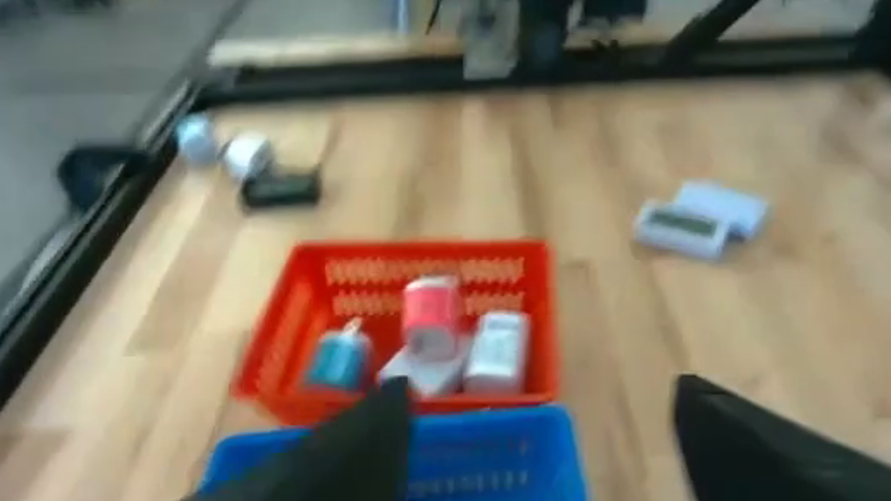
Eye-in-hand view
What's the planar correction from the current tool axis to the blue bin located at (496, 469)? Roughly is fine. Left by 0 in, down by 4 in.
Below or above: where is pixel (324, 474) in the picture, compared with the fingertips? Below.
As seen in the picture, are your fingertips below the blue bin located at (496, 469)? No.
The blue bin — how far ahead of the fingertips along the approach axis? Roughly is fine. 5 in.
